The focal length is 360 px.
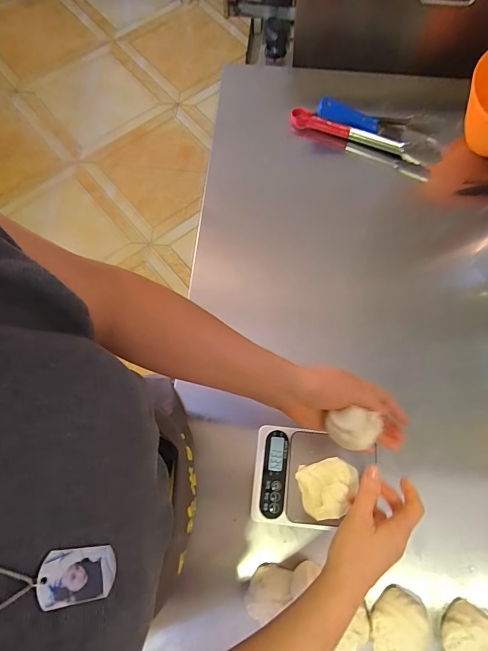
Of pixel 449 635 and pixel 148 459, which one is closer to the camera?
pixel 148 459

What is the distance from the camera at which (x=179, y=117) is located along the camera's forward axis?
184.9 cm

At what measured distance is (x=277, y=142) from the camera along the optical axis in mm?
1109

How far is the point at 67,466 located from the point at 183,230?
4.760 feet

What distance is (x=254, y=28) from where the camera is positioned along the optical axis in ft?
6.974

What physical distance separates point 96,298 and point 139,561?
231mm

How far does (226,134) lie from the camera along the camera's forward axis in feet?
3.829

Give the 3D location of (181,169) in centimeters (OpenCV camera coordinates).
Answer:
(-27.4, -67.5, 173.4)

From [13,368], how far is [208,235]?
1401 millimetres

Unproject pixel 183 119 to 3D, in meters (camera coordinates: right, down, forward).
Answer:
(-0.275, -0.939, 1.842)

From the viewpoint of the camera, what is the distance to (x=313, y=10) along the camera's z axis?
32.80 inches

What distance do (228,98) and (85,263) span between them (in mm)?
864

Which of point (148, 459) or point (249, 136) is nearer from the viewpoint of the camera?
point (148, 459)

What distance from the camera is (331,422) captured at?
38.1 centimetres

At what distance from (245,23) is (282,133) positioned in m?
1.374

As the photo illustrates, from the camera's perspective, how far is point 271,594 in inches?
16.61

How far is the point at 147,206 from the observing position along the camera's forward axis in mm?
1700

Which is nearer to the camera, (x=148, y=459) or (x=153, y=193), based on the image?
(x=148, y=459)

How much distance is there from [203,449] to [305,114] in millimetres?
663

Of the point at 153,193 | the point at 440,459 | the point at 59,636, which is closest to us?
the point at 59,636

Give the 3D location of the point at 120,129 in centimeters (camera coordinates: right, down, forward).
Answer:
(-57.1, -89.5, 185.8)

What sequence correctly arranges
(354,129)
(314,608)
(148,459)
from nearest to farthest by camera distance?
(148,459) < (314,608) < (354,129)

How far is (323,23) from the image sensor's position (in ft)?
2.800
